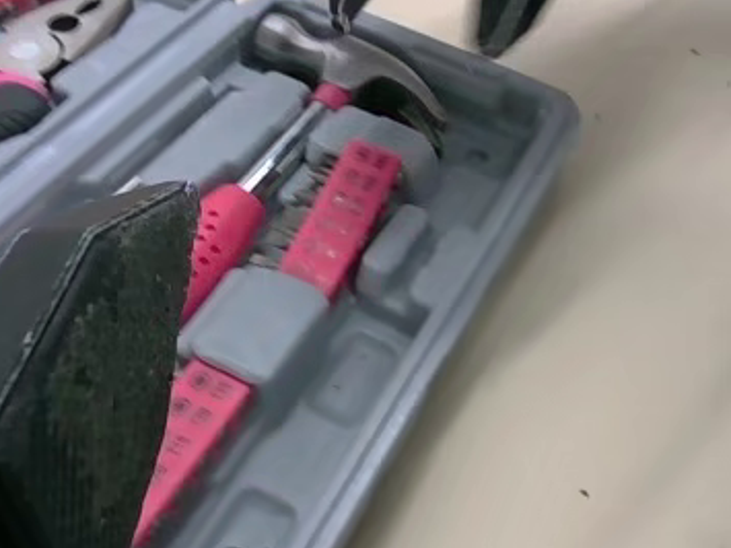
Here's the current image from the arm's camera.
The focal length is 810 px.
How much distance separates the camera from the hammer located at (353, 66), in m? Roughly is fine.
0.26 meters
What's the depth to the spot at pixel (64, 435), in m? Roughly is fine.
0.07 meters
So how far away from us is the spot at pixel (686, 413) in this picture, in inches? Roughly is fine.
8 inches
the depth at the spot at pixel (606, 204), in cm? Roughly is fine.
24 centimeters
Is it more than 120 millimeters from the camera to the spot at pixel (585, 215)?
yes
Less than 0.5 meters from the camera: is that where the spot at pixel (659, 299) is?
yes
